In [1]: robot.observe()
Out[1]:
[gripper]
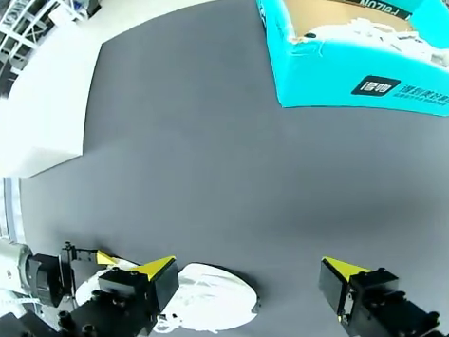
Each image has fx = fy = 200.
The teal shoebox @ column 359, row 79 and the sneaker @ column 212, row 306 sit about 335mm from each other.
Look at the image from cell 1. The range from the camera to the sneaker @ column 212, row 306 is 212mm.
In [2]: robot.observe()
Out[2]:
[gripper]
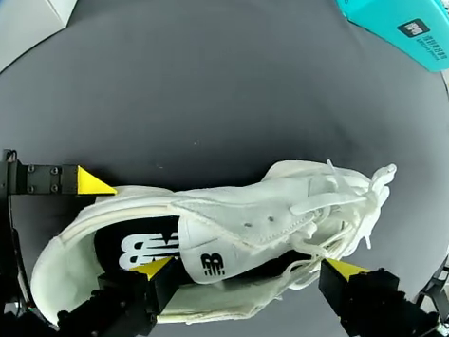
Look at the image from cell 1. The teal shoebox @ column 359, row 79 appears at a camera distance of 176mm.
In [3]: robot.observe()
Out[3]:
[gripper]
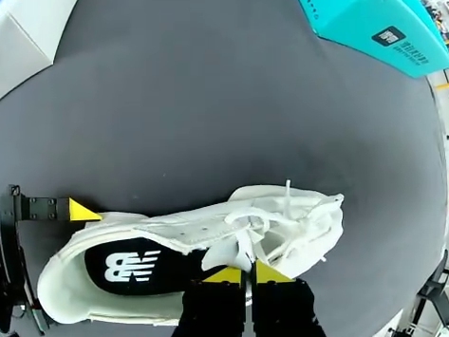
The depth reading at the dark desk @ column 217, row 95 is 214mm.
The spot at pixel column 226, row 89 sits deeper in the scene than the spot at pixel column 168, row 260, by 56mm.
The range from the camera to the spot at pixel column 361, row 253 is 248mm.
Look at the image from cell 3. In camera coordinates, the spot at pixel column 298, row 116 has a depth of 233mm.
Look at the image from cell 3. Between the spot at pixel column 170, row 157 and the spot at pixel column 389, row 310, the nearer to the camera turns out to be the spot at pixel column 170, row 157.
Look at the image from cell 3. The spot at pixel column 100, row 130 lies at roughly 187mm from the camera.
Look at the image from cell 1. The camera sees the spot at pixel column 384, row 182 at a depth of 240mm.
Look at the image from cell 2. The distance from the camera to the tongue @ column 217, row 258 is 106mm.
